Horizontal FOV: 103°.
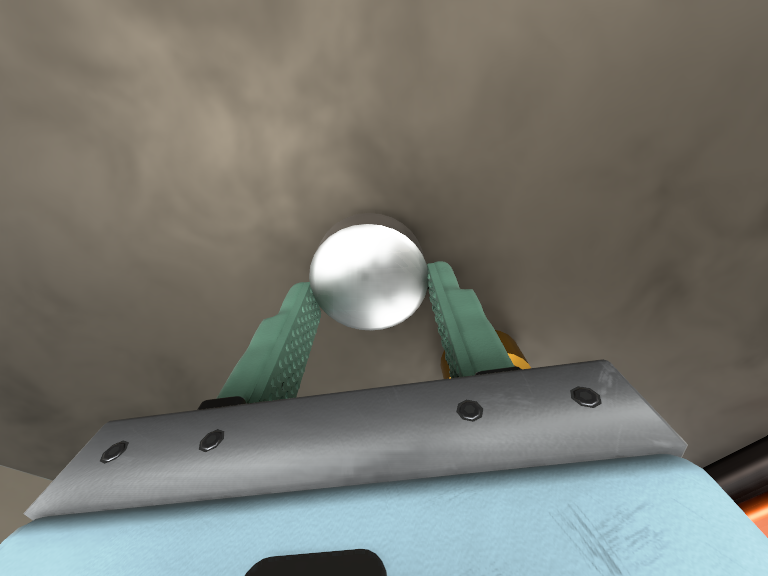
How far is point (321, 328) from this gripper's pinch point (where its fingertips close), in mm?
56

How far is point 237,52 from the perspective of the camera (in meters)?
0.125

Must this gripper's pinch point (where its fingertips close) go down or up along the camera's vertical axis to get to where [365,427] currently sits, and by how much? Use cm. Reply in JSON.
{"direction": "down", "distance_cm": 2.5}

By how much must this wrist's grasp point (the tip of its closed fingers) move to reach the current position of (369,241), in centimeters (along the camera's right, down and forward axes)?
(0.0, -2.1, -1.9)

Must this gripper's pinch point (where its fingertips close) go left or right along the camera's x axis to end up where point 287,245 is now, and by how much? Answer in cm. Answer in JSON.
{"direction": "left", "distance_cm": 4.6}

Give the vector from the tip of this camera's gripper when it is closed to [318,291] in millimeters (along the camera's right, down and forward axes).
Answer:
(-25, 1, -8)

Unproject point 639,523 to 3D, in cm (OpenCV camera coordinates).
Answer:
(3.2, 2.9, 3.8)

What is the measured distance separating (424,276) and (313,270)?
0.051 metres

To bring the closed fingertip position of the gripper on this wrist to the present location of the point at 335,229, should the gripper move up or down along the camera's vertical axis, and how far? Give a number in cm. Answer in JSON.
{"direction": "up", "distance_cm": 2.7}

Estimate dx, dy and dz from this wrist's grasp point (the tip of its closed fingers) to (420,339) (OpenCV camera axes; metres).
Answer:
(0.029, 0.032, 0.043)

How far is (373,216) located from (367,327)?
0.179 feet

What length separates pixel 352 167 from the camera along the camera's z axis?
14.6 cm

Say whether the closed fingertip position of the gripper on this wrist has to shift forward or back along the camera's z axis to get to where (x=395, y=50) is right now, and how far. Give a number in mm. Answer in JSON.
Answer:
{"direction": "back", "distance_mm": 28}

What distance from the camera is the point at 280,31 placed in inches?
4.79

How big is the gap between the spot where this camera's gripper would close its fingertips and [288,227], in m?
0.055

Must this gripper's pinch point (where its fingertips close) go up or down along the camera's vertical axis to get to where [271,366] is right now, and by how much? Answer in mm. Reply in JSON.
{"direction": "down", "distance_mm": 24}

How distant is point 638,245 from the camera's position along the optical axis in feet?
0.545

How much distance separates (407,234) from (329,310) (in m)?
0.052

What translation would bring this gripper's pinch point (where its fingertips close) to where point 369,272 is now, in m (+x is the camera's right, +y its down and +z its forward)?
(-0.001, -0.008, -0.012)

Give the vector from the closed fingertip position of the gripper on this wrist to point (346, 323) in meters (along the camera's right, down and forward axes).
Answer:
(-0.013, 0.017, 0.001)
